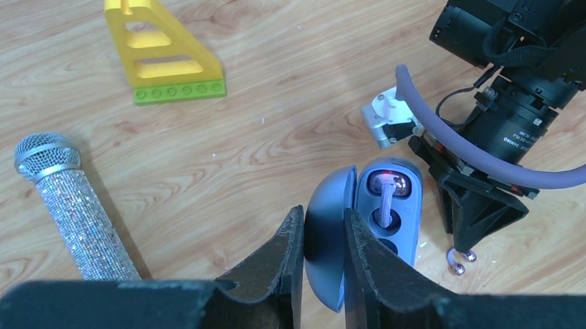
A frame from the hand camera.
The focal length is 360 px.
How far is the glittery microphone at (48,159) from the end of the gripper fingers? Report lengths in cm. Reply in plain English.
Answer:
The distance separating the glittery microphone at (48,159) from the fingertips is 31.1 centimetres.
How far off are the gripper fingertips from the blue charging case at (341,193)? Report lengths in cm. Reply in plain English.
Answer:
The blue charging case at (341,193) is located 2.4 centimetres from the end effector's fingertips.
